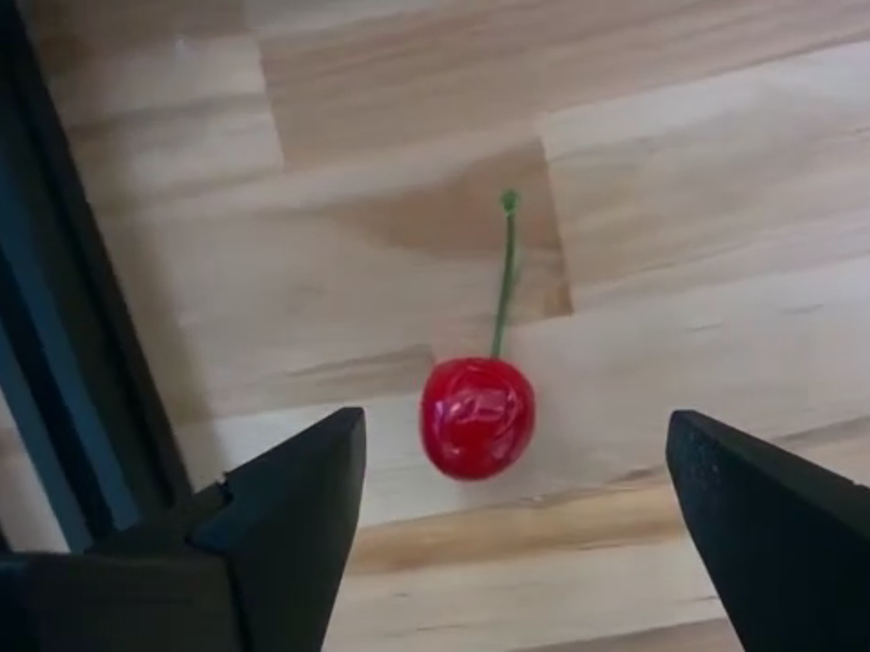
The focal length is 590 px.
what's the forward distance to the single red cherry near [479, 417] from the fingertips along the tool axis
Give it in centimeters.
1.1 cm or so.

